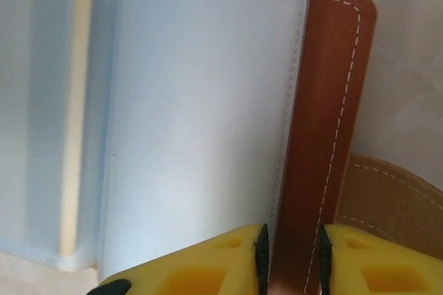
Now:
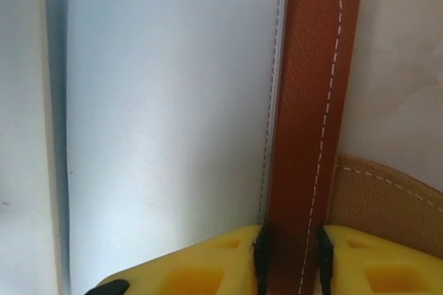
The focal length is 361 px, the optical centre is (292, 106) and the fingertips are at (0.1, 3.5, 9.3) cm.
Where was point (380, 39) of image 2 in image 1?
[389, 50]
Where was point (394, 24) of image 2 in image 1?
[401, 38]
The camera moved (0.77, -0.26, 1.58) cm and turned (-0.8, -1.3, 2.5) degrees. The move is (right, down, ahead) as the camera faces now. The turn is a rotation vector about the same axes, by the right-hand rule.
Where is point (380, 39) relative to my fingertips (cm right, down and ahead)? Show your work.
Same point in image 1: (389, 50)
Lens distortion: small
Corrected for the turn = (389, 50) rotated by (0.8, 1.3, -2.5) degrees = (395, 40)
Disparity in x = 395 - 380 = 15 px
Pixels from centre = 395 - 292 = 103 px
Depth = (focal length * move right - pixels from centre * move ahead) / disparity = (361 * 0.77 - 103 * 1.58) / 15 = (277.97 - 162.74) / 15 = 115.23 / 15 = 7.7 cm
Right of the camera = (x - centre x) * depth / focal length = (380 - 292) * 7.7 / 361 = 1.9 cm
Down from the camera = (y - centre y) * depth / focal length = (39 - 106) * 7.7 / 361 = -1.4 cm
Offset = (right, down, depth) - fingertips = (1.9, -1.4, 7.7) - (0.1, 3.5, 9.3) = (1.8, -4.9, -1.6) cm
Between the fingers? no
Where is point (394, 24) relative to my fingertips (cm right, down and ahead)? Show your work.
Same point in image 1: (401, 38)
Lens distortion: small
Corrected for the turn = (401, 38) rotated by (0.8, 1.3, -2.5) degrees = (407, 27)
Disparity in x = 407 - 394 = 13 px
Pixels from centre = 407 - 292 = 115 px
Depth = (focal length * move right - pixels from centre * move ahead) / disparity = (361 * 0.77 - 115 * 1.58) / 13 = (277.97 - 181.7) / 13 = 96.27 / 13 = 7.4 cm
Right of the camera = (x - centre x) * depth / focal length = (394 - 292) * 7.4 / 361 = 2.1 cm
Down from the camera = (y - centre y) * depth / focal length = (24 - 106) * 7.4 / 361 = -1.7 cm
Offset = (right, down, depth) - fingertips = (2.1, -1.7, 7.4) - (0.1, 3.5, 9.3) = (2.0, -5.2, -1.9) cm
Between the fingers? no
